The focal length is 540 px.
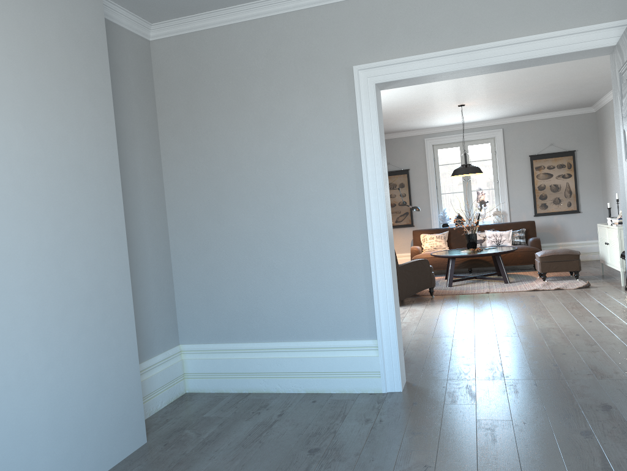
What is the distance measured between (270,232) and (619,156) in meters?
2.31

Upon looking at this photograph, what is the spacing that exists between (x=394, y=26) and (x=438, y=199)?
7357 millimetres

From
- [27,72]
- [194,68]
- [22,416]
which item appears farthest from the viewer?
[194,68]

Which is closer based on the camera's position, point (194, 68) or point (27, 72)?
point (27, 72)

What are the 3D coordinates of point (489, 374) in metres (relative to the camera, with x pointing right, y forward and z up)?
(1.25, 3.85, -1.01)

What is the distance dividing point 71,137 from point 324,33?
1.82 m

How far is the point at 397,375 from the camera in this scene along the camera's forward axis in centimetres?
366

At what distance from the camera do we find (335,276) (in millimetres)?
3761

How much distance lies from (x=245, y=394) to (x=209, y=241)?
3.74 ft

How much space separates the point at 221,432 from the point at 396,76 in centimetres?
248

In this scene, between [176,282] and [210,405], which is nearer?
[210,405]

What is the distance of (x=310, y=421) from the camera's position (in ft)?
10.7

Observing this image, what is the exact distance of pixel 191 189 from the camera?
404 centimetres

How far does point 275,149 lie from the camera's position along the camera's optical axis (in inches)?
151

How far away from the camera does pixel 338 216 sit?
12.3 feet

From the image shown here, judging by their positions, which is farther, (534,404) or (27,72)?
(534,404)

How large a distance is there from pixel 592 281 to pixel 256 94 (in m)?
5.80

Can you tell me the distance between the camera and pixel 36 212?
252 centimetres

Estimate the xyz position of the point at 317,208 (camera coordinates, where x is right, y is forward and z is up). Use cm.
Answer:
(3, 377, 16)

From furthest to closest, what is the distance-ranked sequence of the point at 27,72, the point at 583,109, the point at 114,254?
the point at 583,109
the point at 114,254
the point at 27,72

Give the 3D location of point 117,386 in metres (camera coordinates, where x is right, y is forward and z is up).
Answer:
(-1.07, 2.97, -0.84)

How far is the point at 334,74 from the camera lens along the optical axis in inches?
145

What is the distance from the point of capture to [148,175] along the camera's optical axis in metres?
3.92
